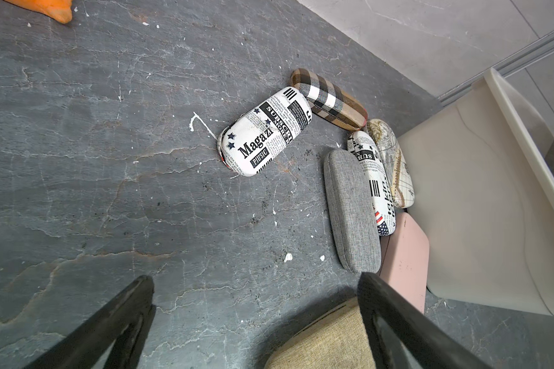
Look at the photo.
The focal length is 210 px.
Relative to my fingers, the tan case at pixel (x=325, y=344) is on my right.
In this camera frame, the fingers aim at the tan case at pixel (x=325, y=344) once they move down.
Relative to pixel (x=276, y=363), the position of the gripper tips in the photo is higher.
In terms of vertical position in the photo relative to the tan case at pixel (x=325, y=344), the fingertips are further up.
